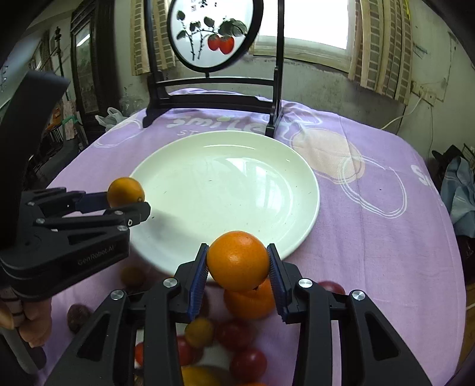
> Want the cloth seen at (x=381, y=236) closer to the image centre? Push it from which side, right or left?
right
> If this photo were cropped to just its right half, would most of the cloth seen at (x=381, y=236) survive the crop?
yes
